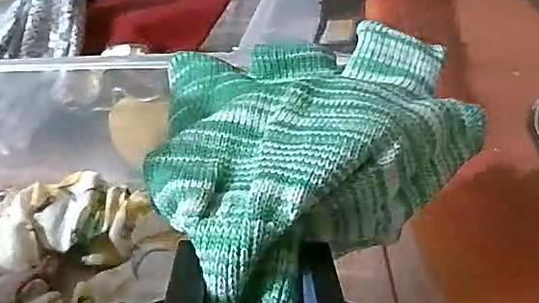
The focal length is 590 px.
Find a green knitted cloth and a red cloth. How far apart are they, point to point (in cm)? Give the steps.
Green knitted cloth: at (287, 151), depth ≈ 11.4 cm
Red cloth: at (158, 16), depth ≈ 28.5 cm
Gap across the image ≈ 7.6 cm
Depth gap = 28.5 - 11.4 = 17.1 cm
Total distance = √(gap across the image² + depth gap²) = √(7.6² + 17.1²) = 18.7 cm
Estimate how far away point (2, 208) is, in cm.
26.1
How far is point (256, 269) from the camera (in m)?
0.105
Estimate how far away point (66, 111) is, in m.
0.226
